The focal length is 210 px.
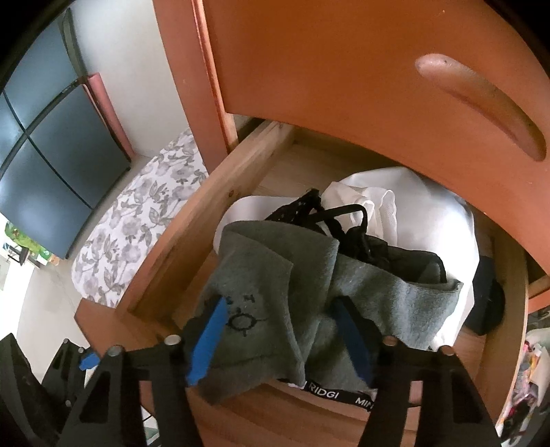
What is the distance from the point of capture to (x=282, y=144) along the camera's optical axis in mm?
249

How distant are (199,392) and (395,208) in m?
0.197

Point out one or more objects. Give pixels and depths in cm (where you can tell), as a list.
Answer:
- dark cabinet [52, 138]
- wooden drawer [193, 220]: 16.1 cm

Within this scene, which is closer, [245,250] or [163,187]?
[245,250]

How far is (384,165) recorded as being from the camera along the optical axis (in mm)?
235

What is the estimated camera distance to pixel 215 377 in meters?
0.113

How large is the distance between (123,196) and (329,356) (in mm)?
656

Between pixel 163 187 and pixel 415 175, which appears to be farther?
pixel 163 187

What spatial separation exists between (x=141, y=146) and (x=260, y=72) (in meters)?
1.502

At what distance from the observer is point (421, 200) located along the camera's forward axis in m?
0.139

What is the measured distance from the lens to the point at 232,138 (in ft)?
0.610

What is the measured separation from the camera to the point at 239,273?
12.0cm

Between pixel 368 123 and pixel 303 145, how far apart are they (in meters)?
0.171

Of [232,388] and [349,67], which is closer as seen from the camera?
[349,67]

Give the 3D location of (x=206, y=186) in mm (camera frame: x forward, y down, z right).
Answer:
(165, -45, -61)

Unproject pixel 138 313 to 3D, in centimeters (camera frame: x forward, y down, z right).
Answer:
(13.1, 5.6, -11.0)

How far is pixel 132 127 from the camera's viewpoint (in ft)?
3.184

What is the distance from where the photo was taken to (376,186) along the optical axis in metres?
0.160
